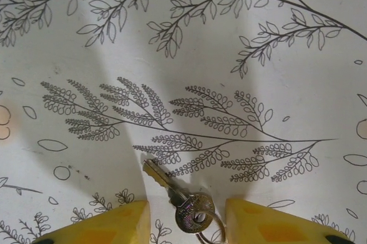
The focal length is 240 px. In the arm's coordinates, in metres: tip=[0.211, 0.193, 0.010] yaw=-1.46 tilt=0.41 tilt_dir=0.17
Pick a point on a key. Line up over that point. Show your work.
Key: pixel (181, 195)
Where the gripper would land: (187, 211)
Gap right in the picture ≈ -0.002 m
Gap up in the picture ≈ 0.007 m
Picture right, in the arm's axes = (cos(yaw), sin(yaw)) = (cos(-1.46), sin(-1.46)) = (0.111, -0.994)
Picture up, in the arm's axes = (-sin(yaw), cos(yaw)) = (0.994, 0.111)
Move = gap right * picture right + gap up * picture up = -0.002 * (0.111, -0.994) + 0.007 * (0.994, 0.111) = (0.007, 0.003) m
Target = tip + move = (0.211, 0.193) + (0.007, 0.003) = (0.218, 0.196) m
Distance to move = sqrt(0.007^2 + 0.003^2) = 0.008 m
Lined up already (within 0.02 m)? 0.008 < 0.02, so yes
